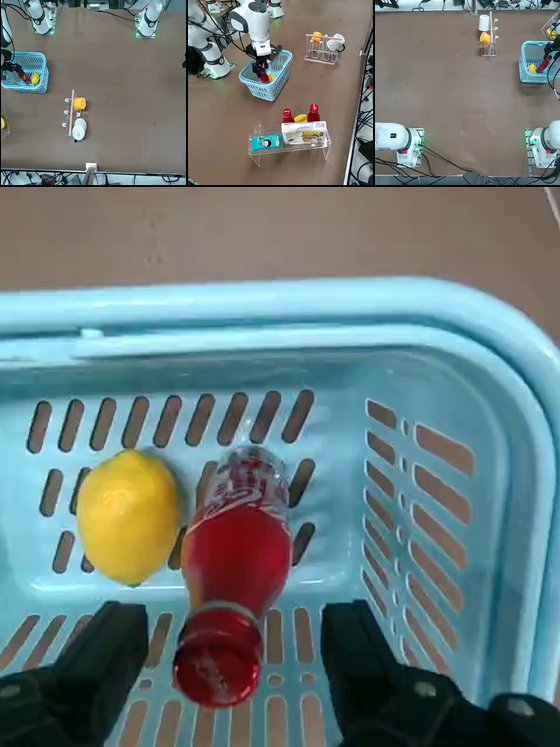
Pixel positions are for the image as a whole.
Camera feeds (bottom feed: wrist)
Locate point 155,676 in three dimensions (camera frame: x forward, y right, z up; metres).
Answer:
(0.266, -0.075, -0.126)

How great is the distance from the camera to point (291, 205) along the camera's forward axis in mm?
267

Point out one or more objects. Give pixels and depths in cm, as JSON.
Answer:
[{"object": "light-blue slatted plastic basket", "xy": [401, 304], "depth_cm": 11.4}, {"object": "red cap", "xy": [220, 662], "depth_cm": 13.5}, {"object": "small round yellow lemon-like fruit", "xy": [127, 518], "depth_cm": 26.2}]

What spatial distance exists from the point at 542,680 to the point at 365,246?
24.2cm

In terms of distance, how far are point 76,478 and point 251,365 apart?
0.478ft

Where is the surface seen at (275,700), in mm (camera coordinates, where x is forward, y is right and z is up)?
(253, -2, -133)

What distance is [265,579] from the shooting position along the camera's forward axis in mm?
181

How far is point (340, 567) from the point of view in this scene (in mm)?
334

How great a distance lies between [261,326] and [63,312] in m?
0.051

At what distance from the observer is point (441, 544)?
0.192 metres

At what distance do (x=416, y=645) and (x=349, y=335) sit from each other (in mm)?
170

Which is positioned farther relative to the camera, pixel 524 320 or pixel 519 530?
pixel 519 530

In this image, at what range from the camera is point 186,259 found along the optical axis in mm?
274

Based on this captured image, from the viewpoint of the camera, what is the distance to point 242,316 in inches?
4.50

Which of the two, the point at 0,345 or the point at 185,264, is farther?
the point at 185,264

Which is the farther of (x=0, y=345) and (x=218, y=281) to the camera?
(x=218, y=281)

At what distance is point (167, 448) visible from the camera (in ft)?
1.005

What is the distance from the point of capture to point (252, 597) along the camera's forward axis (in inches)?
6.55
